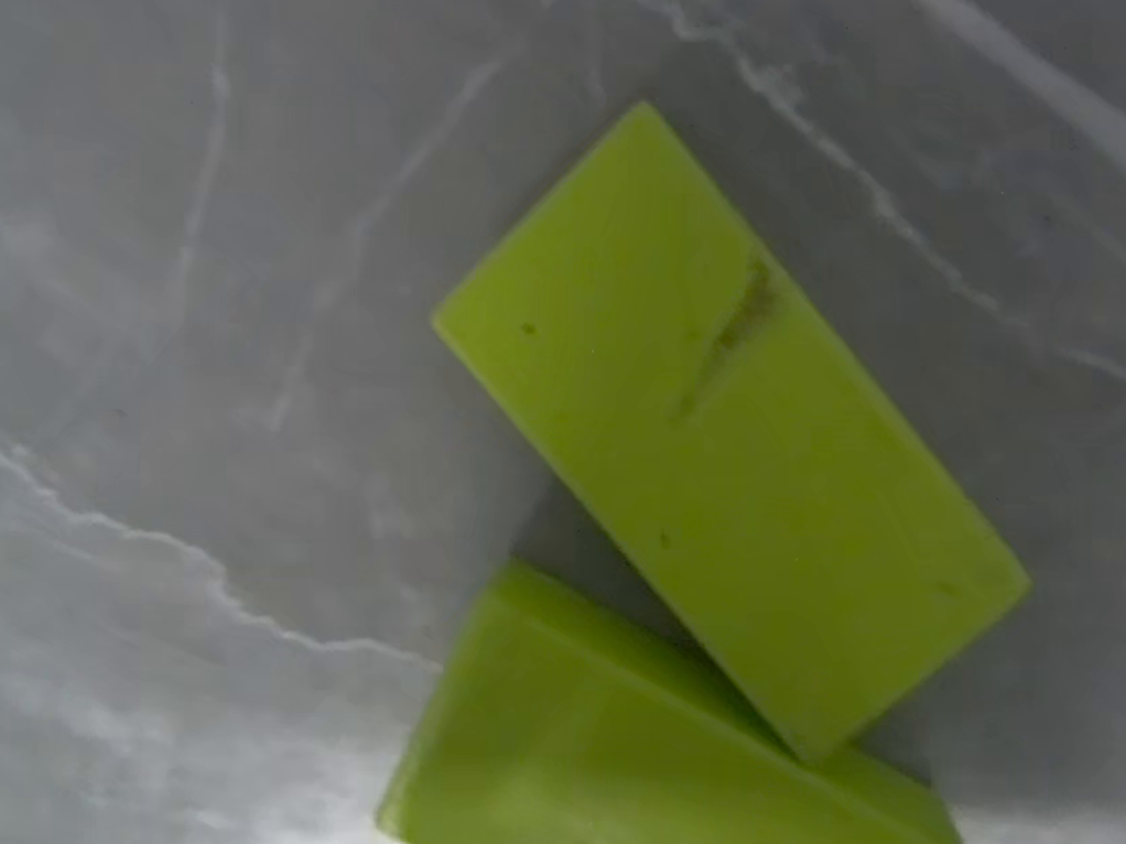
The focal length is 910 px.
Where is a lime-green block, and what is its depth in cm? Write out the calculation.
Location: (631, 324)
Endpoints: (536, 208), (922, 679)
Size in the image = sqrt((922 - 536)^2 + (679 - 208)^2) = 609 px
Actual size ≈ 6.0 cm
Depth = focal length * actual size / size in the image = 910 * 6.0 / 609 = 9.0 cm
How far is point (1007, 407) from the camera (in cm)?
10.4
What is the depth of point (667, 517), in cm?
9.5
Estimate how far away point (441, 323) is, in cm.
9.4
